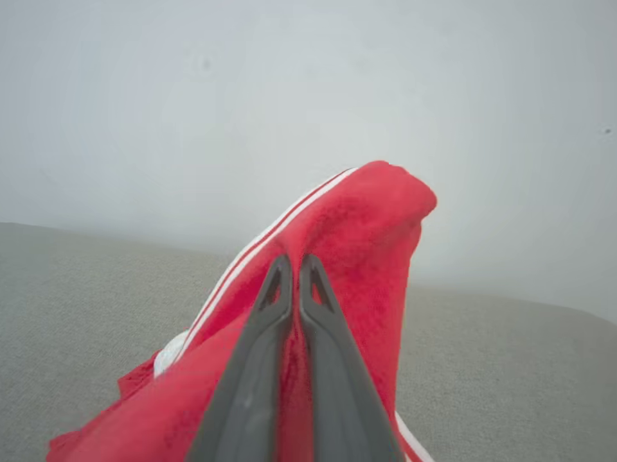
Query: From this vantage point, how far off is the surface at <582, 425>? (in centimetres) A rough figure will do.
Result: Roughly 25 cm.
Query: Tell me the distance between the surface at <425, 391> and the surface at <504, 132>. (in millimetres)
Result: Best guess: 342 mm.
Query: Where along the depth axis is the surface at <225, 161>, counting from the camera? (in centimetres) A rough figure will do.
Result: The depth is 51 cm.
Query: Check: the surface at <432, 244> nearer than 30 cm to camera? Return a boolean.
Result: false
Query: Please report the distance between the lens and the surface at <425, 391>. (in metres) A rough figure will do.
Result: That's 0.26 m.
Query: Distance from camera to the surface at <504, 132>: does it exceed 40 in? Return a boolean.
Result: false
